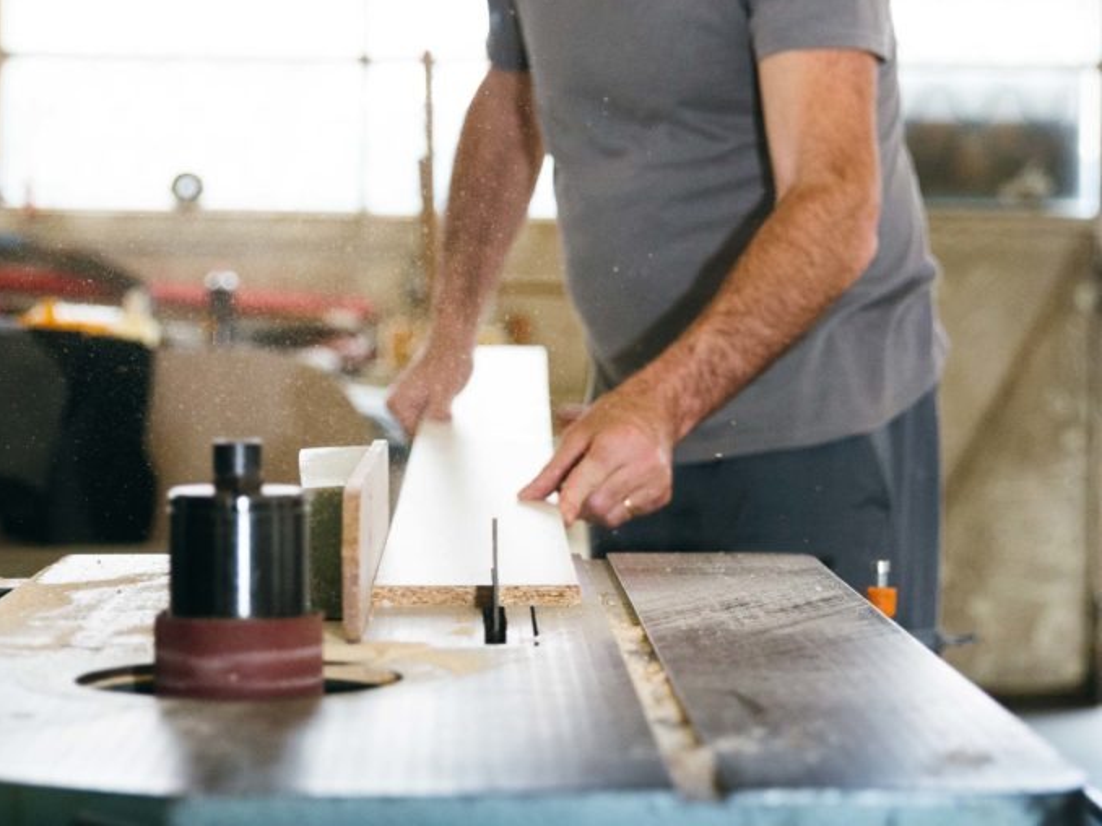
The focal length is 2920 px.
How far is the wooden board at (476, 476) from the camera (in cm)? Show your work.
Edge pixels: (476, 349), (476, 604)
Actual span ~ 23.4 cm
Span in pixels = 604 - 349 = 255 px
Distance from the camera = focal length * actual span / span in pixels = 2920 * 23.4 / 255 = 268.0 cm
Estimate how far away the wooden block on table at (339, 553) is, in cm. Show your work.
Edge pixels: (343, 446), (354, 642)
Actual span ~ 16.0 cm
Span in pixels = sqrt((354 - 343)**2 + (642 - 446)**2) = 196 px
Distance from the camera = focal length * actual span / span in pixels = 2920 * 16.0 / 196 = 238.4 cm
